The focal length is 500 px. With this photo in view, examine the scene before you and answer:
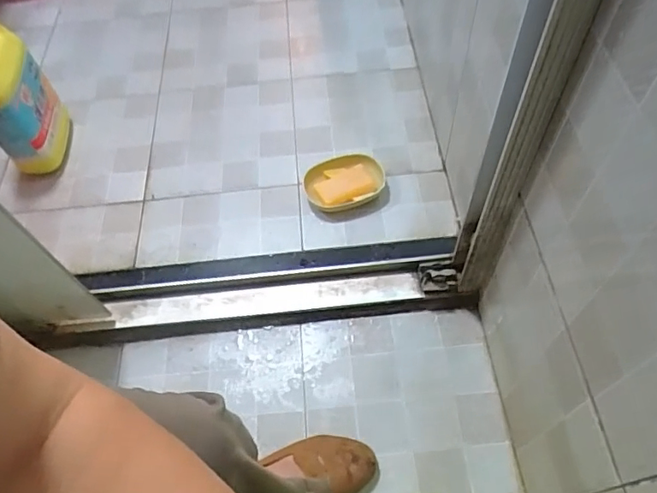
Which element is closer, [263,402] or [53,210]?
[263,402]

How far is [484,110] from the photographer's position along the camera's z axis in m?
0.86

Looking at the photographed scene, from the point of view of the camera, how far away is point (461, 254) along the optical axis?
803mm

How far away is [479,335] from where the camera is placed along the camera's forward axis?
2.629 ft

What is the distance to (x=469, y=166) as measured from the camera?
2.980ft

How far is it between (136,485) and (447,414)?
1.905 ft

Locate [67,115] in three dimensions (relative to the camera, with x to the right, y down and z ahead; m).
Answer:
(-0.557, -0.278, 1.072)

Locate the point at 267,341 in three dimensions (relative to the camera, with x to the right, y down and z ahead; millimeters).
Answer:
(-101, 156, 831)

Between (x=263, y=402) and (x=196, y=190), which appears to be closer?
(x=263, y=402)

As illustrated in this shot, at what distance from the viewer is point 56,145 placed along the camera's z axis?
1007mm

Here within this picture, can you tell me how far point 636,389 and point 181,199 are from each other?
809 mm

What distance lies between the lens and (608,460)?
0.46 m

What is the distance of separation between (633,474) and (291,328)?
526 mm

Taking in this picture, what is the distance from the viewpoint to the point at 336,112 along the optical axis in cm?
103.6

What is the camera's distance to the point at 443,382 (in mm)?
770

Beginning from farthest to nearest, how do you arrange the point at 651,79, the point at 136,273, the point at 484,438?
the point at 136,273
the point at 484,438
the point at 651,79

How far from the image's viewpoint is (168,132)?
1.09 m

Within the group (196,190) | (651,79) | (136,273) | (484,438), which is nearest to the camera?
(651,79)

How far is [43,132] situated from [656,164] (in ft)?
3.33

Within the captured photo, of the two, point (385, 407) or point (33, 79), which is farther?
point (33, 79)

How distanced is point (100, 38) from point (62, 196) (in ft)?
1.61

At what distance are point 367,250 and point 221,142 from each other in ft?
1.28

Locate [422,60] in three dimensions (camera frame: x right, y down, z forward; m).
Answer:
(0.193, -0.383, 1.033)
